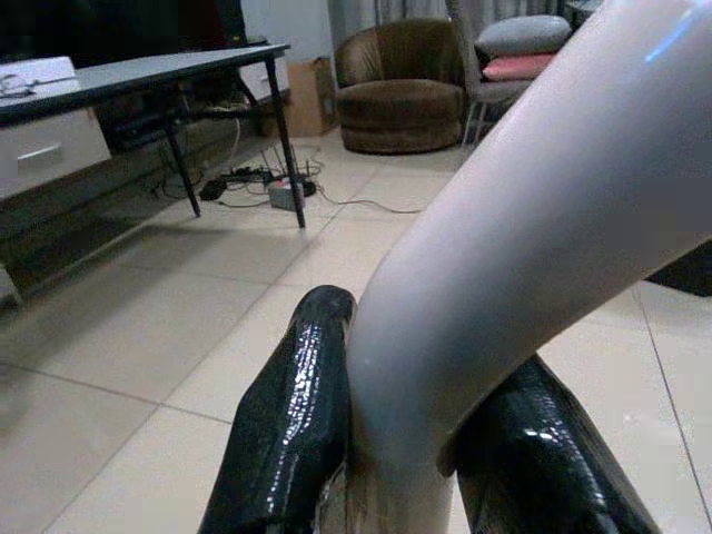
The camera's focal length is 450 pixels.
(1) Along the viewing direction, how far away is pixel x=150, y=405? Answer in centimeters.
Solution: Pixel x=150, y=405 lies at roughly 98 centimetres from the camera.
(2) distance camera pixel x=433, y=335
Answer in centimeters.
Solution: The estimated depth of pixel x=433, y=335 from the camera is 6 centimetres.
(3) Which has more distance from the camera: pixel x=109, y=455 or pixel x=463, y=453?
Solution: Between pixel x=463, y=453 and pixel x=109, y=455, the object deeper in the scene is pixel x=109, y=455.
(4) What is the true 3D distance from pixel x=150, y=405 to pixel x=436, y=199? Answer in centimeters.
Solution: The distance separating pixel x=150, y=405 and pixel x=436, y=199 is roughly 107 centimetres.
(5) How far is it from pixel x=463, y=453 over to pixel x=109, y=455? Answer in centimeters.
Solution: The distance separating pixel x=463, y=453 and pixel x=109, y=455 is roughly 102 centimetres.
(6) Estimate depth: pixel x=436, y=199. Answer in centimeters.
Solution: Pixel x=436, y=199 has a depth from the camera of 6 centimetres.
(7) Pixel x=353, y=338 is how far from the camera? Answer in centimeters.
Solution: The range from the camera to pixel x=353, y=338 is 7 centimetres.
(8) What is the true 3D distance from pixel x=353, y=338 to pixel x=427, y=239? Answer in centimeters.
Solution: Taking depth into account, pixel x=353, y=338 and pixel x=427, y=239 are 2 centimetres apart.
